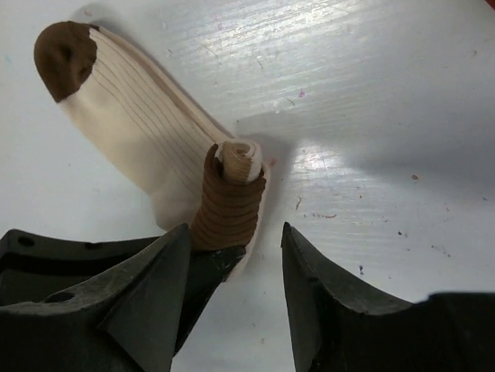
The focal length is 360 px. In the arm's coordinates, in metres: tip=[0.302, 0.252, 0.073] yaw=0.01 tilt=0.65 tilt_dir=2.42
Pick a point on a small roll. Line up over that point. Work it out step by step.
Small roll: at (229, 202)
Spot straight below the gripper: (293, 181)
Error right in the image ≈ -0.023 m
Error up in the image ≈ -0.006 m
Image right, in the arm's axes = (cos(yaw), sin(yaw)) = (cos(0.01), sin(0.01)) = (1.000, 0.010)
Image up, in the arm's axes = (-sin(yaw), cos(yaw)) = (-0.010, 1.000)
Move = error right * image right + error up * image up = -0.023 * (1.000, 0.010) + (-0.006) * (-0.010, 1.000) = (-0.023, -0.006) m
Goal = tip + move = (0.302, 0.252) + (-0.023, -0.006) = (0.279, 0.246) m
Distance to move = sqrt((-0.023)^2 + (-0.006)^2) = 0.024 m
Lined up before the move (within 0.02 m)? 0.024 >= 0.02, so no
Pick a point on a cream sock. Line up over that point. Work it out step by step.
Cream sock: at (135, 125)
Spot straight below the gripper: (293, 181)
Error right in the image ≈ -0.108 m
Error up in the image ≈ 0.019 m
Image right, in the arm's axes = (cos(yaw), sin(yaw)) = (cos(0.01), sin(0.01)) = (1.000, 0.010)
Image up, in the arm's axes = (-sin(yaw), cos(yaw)) = (-0.010, 1.000)
Move = error right * image right + error up * image up = -0.108 * (1.000, 0.010) + 0.019 * (-0.010, 1.000) = (-0.108, 0.018) m
Goal = tip + move = (0.302, 0.252) + (-0.108, 0.018) = (0.194, 0.270) m
Distance to move = sqrt((-0.108)^2 + 0.018^2) = 0.109 m
Lined up before the move (within 0.02 m)? 0.109 >= 0.02, so no
